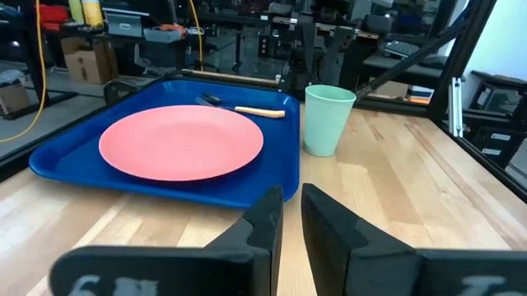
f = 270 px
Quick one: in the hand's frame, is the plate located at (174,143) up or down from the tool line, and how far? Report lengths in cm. 8.7cm down
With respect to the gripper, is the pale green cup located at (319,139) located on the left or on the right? right
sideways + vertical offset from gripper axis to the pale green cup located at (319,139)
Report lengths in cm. 8.0cm right, 8.3cm down
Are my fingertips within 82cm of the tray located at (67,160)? yes
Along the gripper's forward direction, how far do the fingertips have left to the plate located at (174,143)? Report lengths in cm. roughly 33.2cm
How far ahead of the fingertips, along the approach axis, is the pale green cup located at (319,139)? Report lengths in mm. roughly 343mm
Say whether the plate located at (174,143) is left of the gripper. yes
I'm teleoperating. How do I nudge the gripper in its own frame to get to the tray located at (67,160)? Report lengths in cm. 30.2cm left, 9.0cm down, 25.9cm forward
